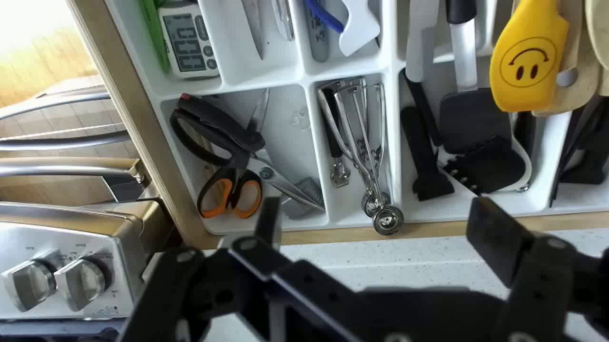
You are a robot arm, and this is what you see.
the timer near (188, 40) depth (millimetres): 402
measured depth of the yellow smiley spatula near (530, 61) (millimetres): 332
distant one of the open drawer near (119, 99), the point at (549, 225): point at (549, 225)
